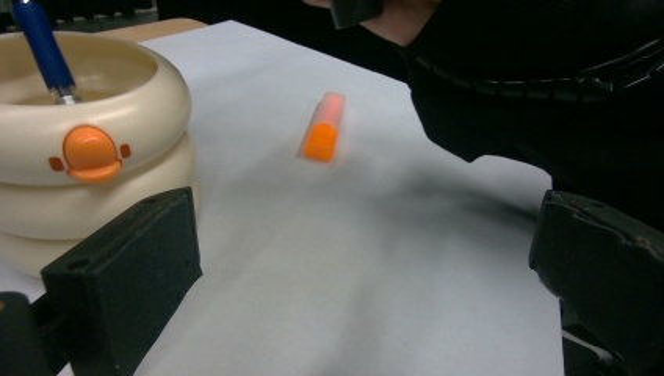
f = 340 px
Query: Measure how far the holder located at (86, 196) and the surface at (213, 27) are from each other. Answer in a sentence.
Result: My estimate is 45.1 centimetres.
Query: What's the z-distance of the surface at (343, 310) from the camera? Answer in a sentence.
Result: It's 19.4 centimetres away.
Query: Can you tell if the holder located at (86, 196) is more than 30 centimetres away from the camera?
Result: No.
